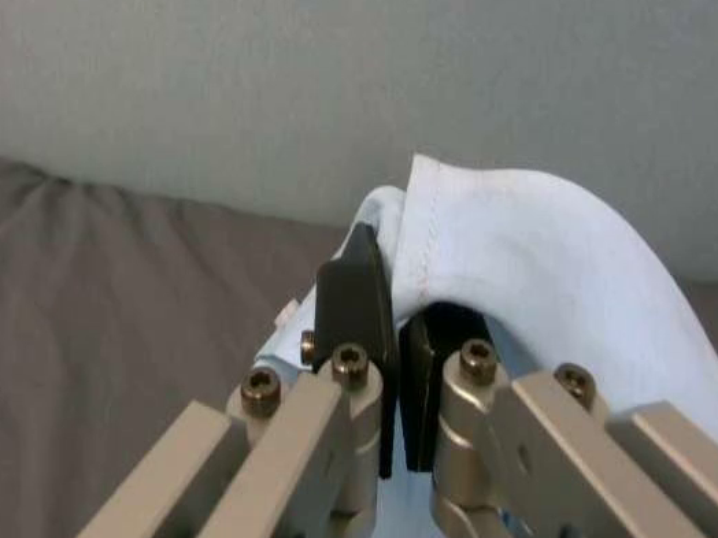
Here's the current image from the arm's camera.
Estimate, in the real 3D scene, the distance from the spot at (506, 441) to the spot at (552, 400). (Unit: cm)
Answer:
That's roughly 1.2 cm.
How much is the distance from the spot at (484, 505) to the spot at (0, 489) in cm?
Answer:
Just about 30.8 cm.
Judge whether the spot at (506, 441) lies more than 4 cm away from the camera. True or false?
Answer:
true
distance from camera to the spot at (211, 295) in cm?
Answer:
About 37.9 cm from the camera.
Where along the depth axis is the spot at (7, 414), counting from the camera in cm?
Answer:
Somewhere near 29.2 cm.
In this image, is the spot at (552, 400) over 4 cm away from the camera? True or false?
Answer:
true
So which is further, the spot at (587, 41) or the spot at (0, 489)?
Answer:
The spot at (587, 41), by depth.
